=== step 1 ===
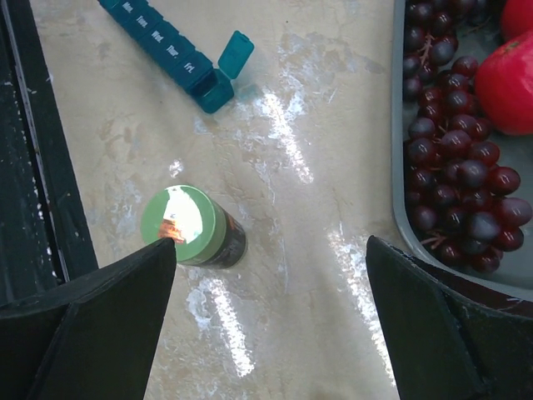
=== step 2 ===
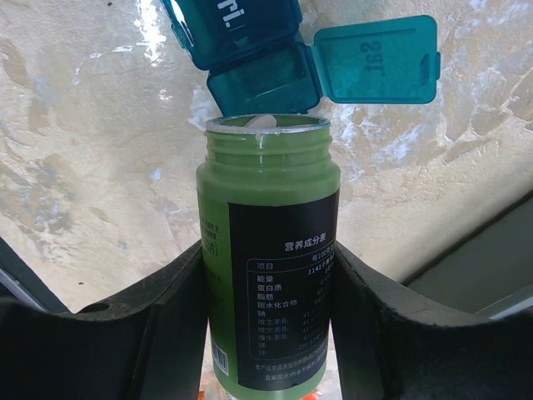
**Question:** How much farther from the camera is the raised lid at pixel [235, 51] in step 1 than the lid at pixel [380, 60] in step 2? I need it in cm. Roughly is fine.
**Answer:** 21 centimetres

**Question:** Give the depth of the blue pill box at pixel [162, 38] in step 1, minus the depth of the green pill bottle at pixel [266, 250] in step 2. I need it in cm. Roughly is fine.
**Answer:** 24 centimetres

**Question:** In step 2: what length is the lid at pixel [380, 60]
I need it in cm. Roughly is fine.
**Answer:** approximately 4 centimetres

